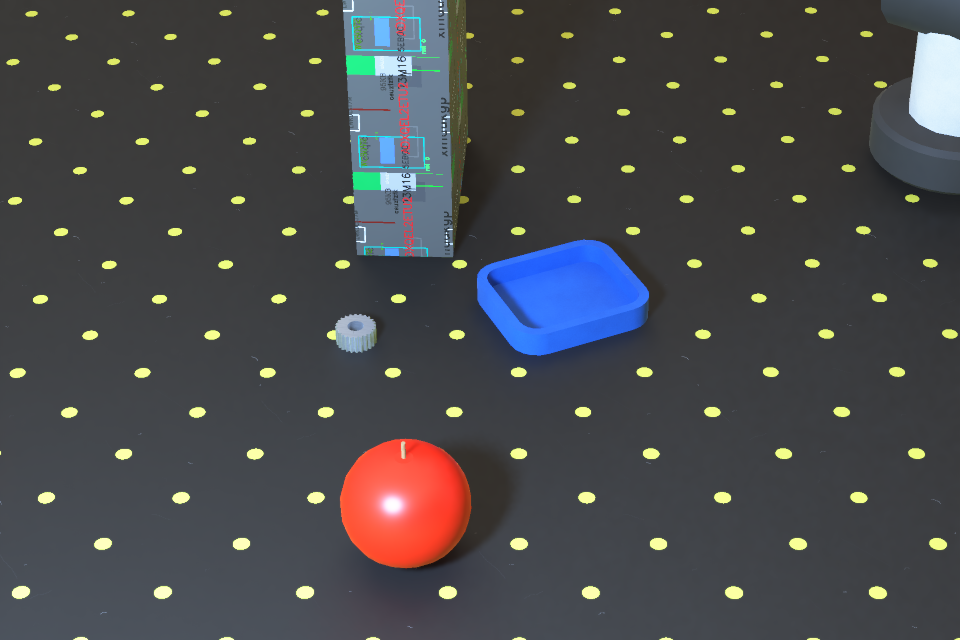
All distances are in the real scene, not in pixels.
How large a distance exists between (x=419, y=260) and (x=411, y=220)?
3.1 centimetres

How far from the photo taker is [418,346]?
1.337 m

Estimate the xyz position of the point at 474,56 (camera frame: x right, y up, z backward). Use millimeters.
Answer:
(-4, 206, -1637)

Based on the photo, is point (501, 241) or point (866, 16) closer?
point (501, 241)

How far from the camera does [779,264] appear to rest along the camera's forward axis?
4.611 ft

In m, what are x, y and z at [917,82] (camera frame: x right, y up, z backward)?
(0.307, 0.167, -1.471)

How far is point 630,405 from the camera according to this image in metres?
1.287

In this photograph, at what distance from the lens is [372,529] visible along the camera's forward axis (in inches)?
44.74

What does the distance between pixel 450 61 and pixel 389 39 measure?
0.047m

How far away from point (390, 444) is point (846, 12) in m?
0.705

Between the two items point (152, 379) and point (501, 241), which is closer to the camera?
point (152, 379)

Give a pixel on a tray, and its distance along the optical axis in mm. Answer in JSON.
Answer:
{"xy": [562, 297], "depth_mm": 1373}

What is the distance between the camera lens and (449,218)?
1397 mm

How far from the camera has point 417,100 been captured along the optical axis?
1344 millimetres

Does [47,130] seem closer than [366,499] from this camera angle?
No

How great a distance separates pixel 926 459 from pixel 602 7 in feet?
1.936

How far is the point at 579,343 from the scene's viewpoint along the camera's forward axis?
133.6cm

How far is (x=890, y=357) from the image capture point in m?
1.322
